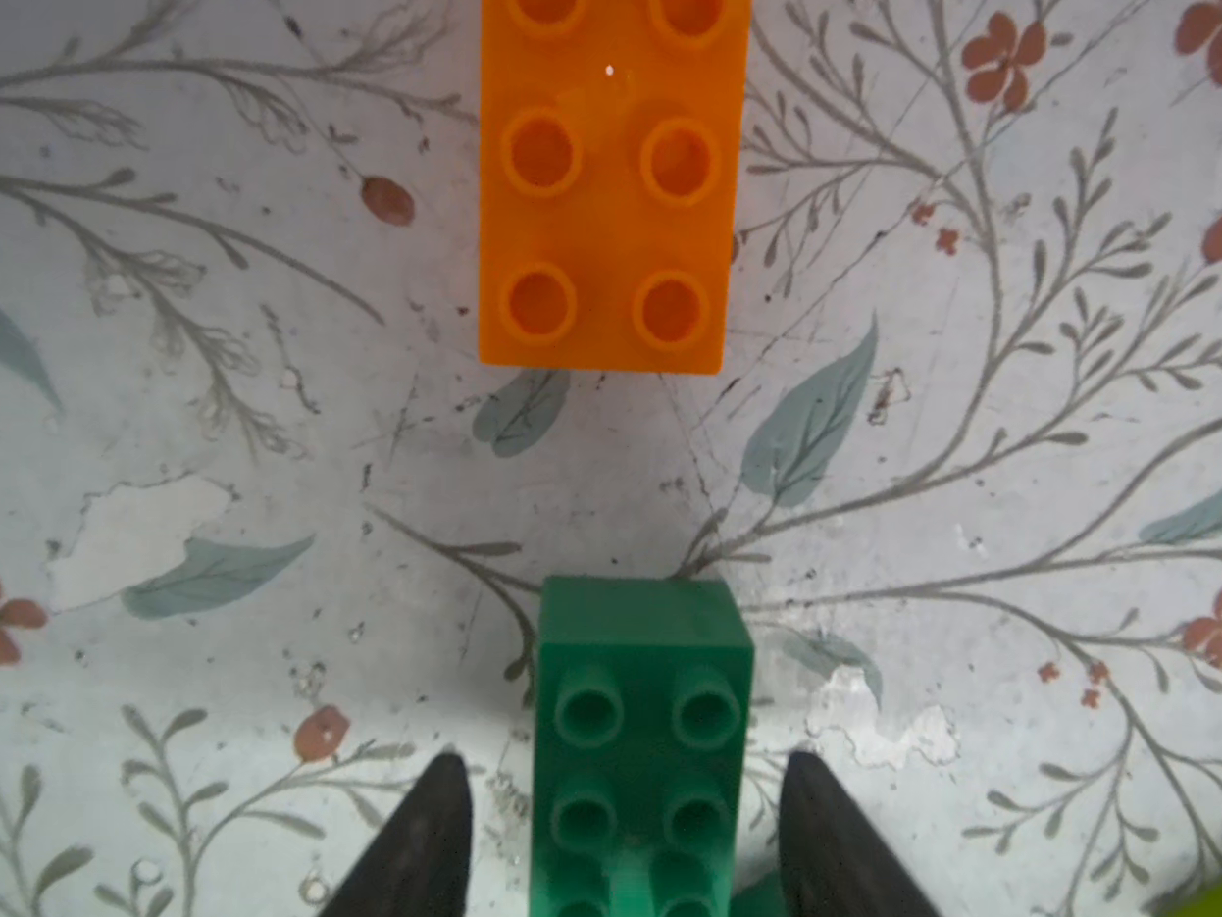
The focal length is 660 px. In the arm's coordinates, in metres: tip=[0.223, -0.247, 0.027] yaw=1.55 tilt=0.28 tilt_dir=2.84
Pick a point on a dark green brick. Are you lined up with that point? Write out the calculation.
Dark green brick: pixel (640, 800)
Where the gripper would land: (635, 785)
Error right in the image ≈ 0.001 m
Error up in the image ≈ 0.000 m
Image right, in the arm's axes = (cos(yaw), sin(yaw)) = (cos(1.55), sin(1.55)) = (0.021, 1.000)
Image up, in the arm's axes = (-sin(yaw), cos(yaw)) = (-1.000, 0.021)
Move = error right × image right + error up × image up = 0.001 × (0.021, 1.000) + 0.000 × (-1.000, 0.021) = (0.000, 0.001) m
Goal = tip + move = (0.223, -0.247) + (0.000, 0.001) = (0.223, -0.246) m
Length of the move = √(0.000² + 0.001²) = 0.001 m
Lined up (within 0.02 m)? 0.001 < 0.02, so yes
